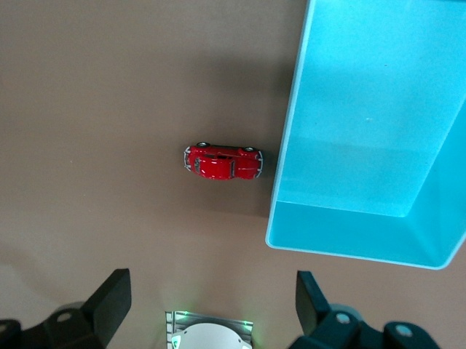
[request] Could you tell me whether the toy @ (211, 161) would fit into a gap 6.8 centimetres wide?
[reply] Yes
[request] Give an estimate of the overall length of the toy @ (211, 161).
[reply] 11.5 centimetres
